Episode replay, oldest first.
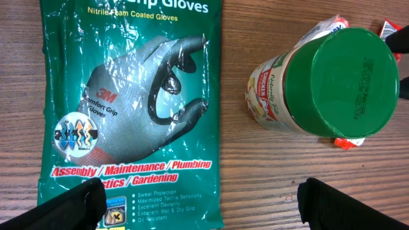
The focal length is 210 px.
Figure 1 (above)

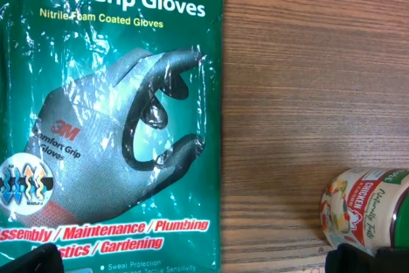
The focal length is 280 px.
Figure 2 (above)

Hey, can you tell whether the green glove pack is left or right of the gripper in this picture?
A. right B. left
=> B. left
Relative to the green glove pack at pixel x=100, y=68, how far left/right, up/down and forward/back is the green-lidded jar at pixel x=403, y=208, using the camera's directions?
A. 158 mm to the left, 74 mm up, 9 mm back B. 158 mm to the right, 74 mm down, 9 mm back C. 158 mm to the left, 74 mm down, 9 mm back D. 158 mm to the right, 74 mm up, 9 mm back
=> B. 158 mm to the right, 74 mm down, 9 mm back
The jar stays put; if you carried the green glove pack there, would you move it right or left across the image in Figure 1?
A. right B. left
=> A. right
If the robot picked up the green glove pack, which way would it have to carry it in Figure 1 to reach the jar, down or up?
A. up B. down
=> B. down
